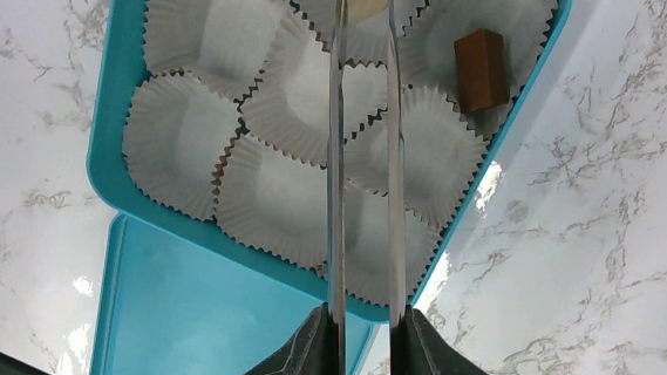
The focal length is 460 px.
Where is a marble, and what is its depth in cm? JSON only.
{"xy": [592, 275], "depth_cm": 27.3}
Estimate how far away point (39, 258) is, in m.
0.329
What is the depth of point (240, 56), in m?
0.254
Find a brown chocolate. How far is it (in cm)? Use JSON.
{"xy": [481, 65], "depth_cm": 21.7}
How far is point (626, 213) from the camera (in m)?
0.257
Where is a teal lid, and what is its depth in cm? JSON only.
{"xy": [191, 318], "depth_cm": 32.9}
